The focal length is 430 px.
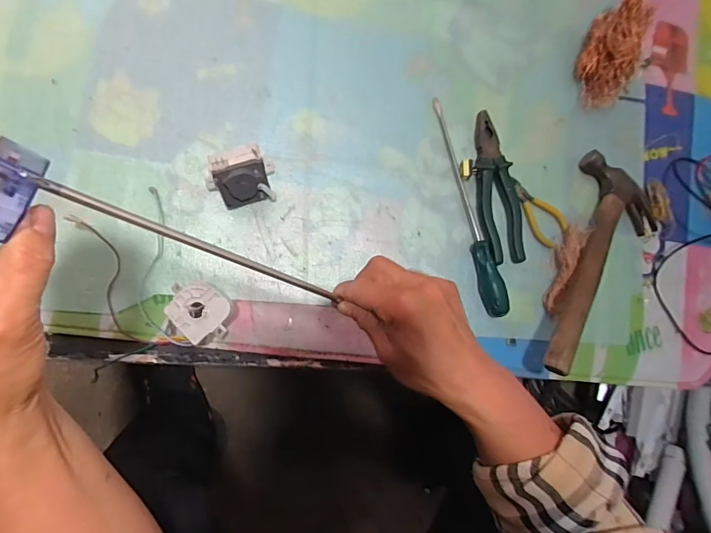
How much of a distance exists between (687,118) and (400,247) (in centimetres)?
42.2

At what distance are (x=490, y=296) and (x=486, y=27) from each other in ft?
1.143

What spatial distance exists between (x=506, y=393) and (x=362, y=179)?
0.311m

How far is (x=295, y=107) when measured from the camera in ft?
1.743

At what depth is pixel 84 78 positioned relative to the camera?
50.0 centimetres

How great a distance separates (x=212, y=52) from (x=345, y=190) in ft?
0.752

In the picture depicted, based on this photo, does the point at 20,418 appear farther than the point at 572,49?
No

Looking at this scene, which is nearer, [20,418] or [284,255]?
[20,418]

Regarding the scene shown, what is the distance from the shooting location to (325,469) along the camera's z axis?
880 mm

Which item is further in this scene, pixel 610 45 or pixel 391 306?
pixel 610 45

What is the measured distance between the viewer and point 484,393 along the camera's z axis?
0.304m

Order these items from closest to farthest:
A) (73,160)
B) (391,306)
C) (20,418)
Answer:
1. (20,418)
2. (391,306)
3. (73,160)

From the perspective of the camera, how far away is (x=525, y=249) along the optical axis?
1.803ft

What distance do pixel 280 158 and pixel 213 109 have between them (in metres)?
0.098

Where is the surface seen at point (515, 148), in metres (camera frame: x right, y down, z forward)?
(0.206, -0.152, 0.557)

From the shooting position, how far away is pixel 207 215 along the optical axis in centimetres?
50.7

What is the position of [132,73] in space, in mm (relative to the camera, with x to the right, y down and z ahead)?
(-262, -227, 507)

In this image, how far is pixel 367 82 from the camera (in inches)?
21.08

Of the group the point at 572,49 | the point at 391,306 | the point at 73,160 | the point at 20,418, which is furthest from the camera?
the point at 572,49

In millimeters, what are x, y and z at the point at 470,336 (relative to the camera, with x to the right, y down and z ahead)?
(86, 53, 324)

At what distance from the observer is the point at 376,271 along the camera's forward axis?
339mm

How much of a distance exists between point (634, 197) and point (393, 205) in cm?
29.7

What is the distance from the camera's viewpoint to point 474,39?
22.09 inches
